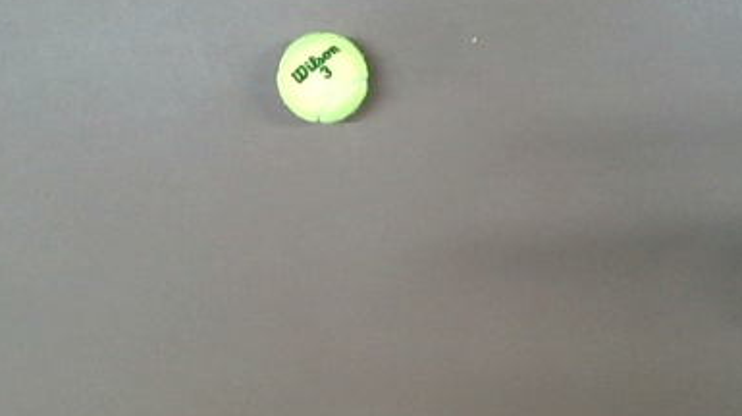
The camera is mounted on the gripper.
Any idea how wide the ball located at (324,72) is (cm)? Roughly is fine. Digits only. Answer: 7
